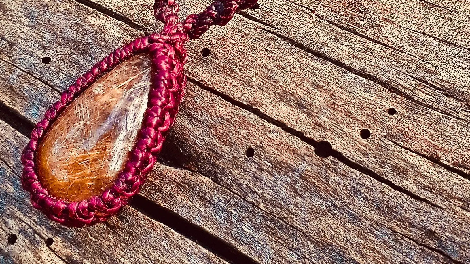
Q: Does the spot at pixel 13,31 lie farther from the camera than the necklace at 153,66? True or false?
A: True.
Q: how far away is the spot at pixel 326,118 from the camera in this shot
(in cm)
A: 15.1 centimeters.
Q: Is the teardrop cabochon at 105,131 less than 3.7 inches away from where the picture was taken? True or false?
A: False.
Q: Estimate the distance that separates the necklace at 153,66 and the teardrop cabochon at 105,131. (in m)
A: 0.016 meters.
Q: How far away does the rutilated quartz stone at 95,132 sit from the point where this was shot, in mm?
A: 144 millimeters.
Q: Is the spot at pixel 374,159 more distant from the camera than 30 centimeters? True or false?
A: False.
